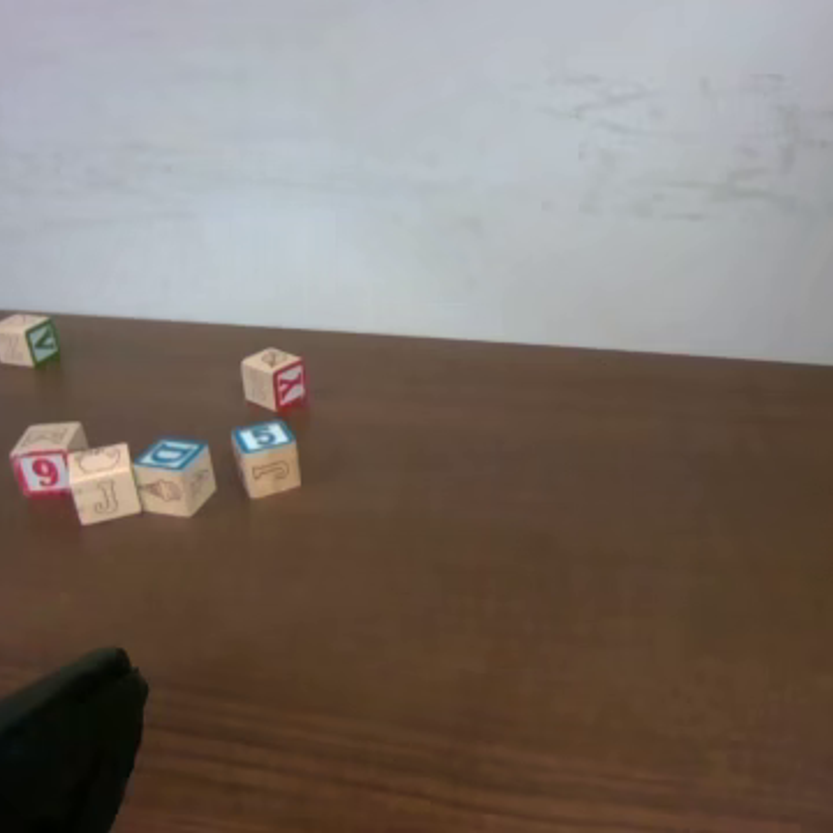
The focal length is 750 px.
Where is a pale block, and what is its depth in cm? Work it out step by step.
Location: (100, 466)
Opposite edges: (95, 450), (110, 520)
Size in the image = sqrt((110 - 95)**2 + (520 - 450)**2) = 72 px
Physical size ~ 3.9 cm
Depth = focal length * physical size / size in the image = 750 * 3.9 / 72 = 40.6 cm
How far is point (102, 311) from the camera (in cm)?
66.9
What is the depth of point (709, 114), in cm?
53.2
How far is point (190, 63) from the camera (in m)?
0.556
